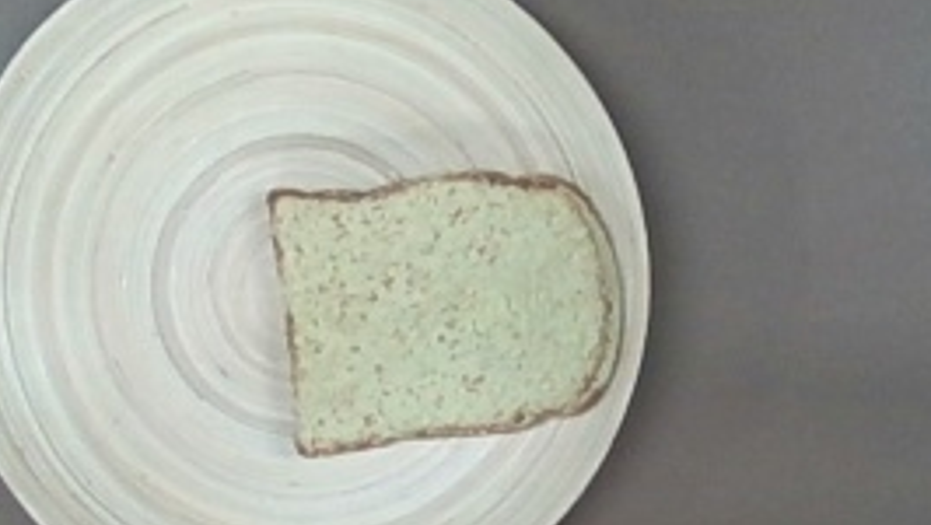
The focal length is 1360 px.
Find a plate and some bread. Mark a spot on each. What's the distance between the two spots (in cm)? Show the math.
Plate: at (243, 64), depth ≈ 58.1 cm
Bread: at (453, 302), depth ≈ 57.6 cm
Offset across the image ≈ 13.6 cm
Depth offset = 58.1 − 57.6 = 0.5 cm
Straight-line distance = √(offset across the image² + depth offset²) = √(13.6² + 0.5²) = 13.6 cm
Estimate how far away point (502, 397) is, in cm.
57.6
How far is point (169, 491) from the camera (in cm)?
61.4
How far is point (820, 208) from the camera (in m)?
0.597
